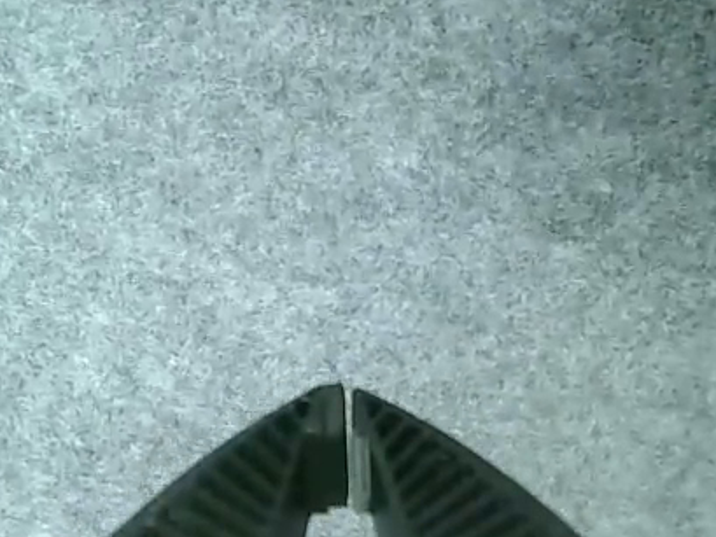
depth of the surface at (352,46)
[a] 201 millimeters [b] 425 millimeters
a
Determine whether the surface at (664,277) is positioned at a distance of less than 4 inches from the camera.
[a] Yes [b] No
b
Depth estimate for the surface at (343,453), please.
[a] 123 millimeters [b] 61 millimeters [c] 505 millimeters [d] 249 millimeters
a
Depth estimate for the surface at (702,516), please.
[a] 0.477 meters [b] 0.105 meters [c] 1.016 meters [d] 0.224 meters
d
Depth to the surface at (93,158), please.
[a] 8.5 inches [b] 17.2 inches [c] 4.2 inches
a
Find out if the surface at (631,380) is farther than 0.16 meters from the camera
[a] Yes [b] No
a
